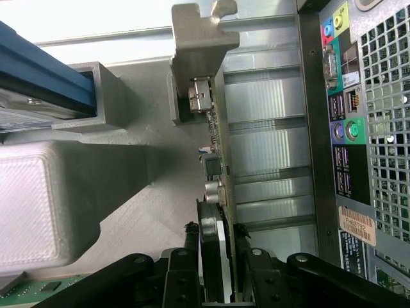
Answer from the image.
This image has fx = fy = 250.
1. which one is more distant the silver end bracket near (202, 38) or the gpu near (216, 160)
the gpu
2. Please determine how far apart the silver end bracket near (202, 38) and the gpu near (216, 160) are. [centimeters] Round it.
6 cm
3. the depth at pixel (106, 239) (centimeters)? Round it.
20 cm
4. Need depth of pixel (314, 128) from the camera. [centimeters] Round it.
18 cm
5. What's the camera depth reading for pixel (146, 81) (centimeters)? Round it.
19 cm
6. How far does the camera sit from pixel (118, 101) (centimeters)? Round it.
17 cm
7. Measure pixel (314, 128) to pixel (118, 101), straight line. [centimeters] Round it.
14 cm
